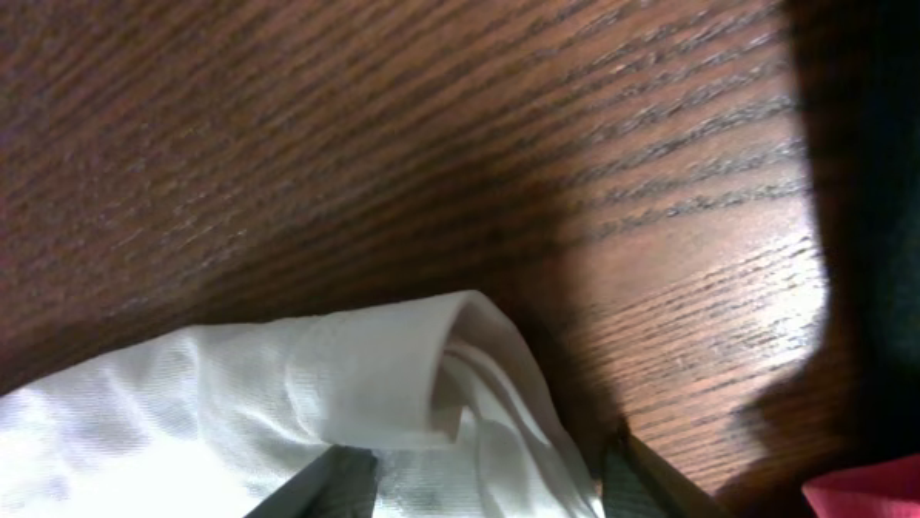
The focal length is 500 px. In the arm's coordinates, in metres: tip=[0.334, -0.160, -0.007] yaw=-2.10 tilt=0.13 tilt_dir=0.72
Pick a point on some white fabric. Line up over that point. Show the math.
White fabric: at (159, 437)
Spot straight below the gripper: (487, 459)
Offset right in the picture ≈ -0.066 m
Offset up in the picture ≈ 0.001 m
Picture right, in the arm's axes = (cos(yaw), sin(yaw)) = (cos(-2.10), sin(-2.10)) = (-0.505, -0.863)
Picture up, in the arm's axes = (-sin(yaw), cos(yaw)) = (0.863, -0.505)
Move = offset right · picture right + offset up · picture up = -0.066 · (-0.505, -0.863) + 0.001 · (0.863, -0.505) = (0.034, 0.056) m
New position = tip + move = (0.334, -0.160) + (0.034, 0.056) = (0.368, -0.104) m
Distance to move = √(0.034² + 0.056²) = 0.066 m
Lined up before moving (within 0.02 m)? 0.066 ≥ 0.02, so no
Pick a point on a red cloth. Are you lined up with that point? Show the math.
Red cloth: at (902, 507)
Spot straight below the gripper: (487, 459)
Offset right in the picture ≈ 0.062 m
Offset up in the picture ≈ 0.012 m (measured parallel to the ground, though from here the point appears below the landing spot)
Picture right, in the arm's axes = (cos(yaw), sin(yaw)) = (cos(-2.10), sin(-2.10)) = (-0.505, -0.863)
Picture up, in the arm's axes = (-sin(yaw), cos(yaw)) = (0.863, -0.505)
Move = offset right · picture right + offset up · picture up = 0.062 · (-0.505, -0.863) + 0.012 · (0.863, -0.505) = (-0.021, -0.060) m
New position = tip + move = (0.334, -0.160) + (-0.021, -0.060) = (0.313, -0.220) m
Distance to move = √((-0.021)² + (-0.060)²) = 0.064 m
Lined up (within 0.02 m)? 0.064 ≥ 0.02, so no
